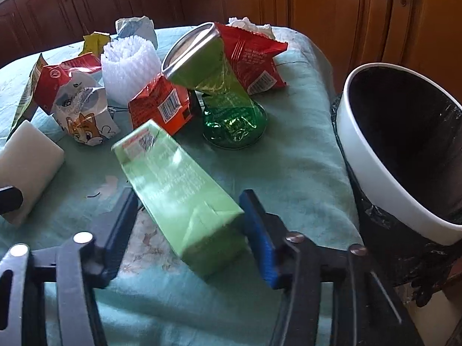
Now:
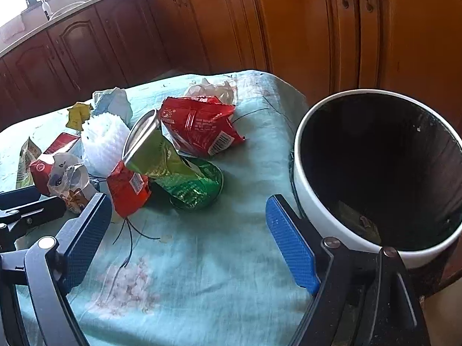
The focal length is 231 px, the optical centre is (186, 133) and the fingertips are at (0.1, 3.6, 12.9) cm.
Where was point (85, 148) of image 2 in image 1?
[105, 71]
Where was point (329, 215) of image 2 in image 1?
[382, 166]
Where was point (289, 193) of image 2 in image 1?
[335, 144]
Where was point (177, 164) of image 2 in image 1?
[234, 83]
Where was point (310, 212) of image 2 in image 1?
[359, 163]
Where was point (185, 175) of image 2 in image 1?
[240, 98]
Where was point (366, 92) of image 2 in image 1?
[403, 70]
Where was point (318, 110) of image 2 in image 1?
[362, 71]
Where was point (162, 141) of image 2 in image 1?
[221, 52]
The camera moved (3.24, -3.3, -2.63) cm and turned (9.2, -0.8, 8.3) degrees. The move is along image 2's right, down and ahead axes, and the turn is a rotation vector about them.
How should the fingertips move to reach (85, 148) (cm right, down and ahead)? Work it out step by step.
In image 1: (105, 71)
Lens distortion: too large to triangulate
Estimated depth ≈ 24.6 cm
Right of the camera ≈ -11.5 cm
Down from the camera ≈ 1.7 cm
From the fingertips = (right, down, depth) - fingertips = (-11.5, 1.7, 24.6) - (0.1, 3.6, 12.9) = (-11.6, -1.9, 11.7) cm
Would closing now pinch that exact spot? no
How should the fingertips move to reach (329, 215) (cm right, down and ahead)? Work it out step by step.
In image 1: (382, 166)
Lens distortion: too large to triangulate
Estimated depth ≈ 12.3 cm
Right of the camera ≈ 9.4 cm
Down from the camera ≈ 5.4 cm
From the fingertips = (right, down, depth) - fingertips = (9.4, 5.4, 12.3) - (0.1, 3.6, 12.9) = (9.3, 1.8, -0.6) cm
Would closing now pinch that exact spot? no
